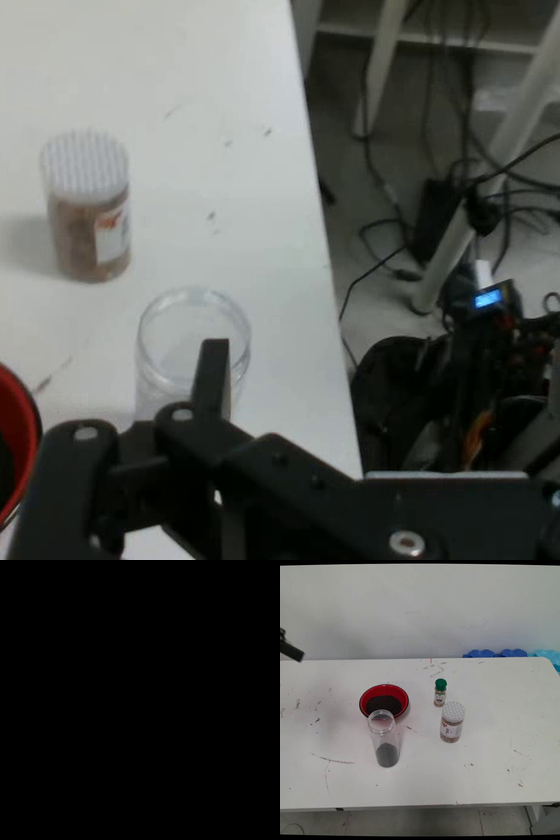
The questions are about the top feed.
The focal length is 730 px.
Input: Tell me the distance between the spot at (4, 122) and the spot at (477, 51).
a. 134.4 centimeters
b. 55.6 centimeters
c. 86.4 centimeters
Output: a. 134.4 centimeters
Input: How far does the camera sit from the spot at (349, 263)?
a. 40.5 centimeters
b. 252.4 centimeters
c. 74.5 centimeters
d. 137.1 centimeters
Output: d. 137.1 centimeters
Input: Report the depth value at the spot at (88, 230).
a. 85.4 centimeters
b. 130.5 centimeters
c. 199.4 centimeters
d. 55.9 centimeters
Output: d. 55.9 centimeters
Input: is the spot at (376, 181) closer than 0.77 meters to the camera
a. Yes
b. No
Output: b. No
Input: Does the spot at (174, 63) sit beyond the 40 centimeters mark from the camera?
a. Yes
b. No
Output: a. Yes
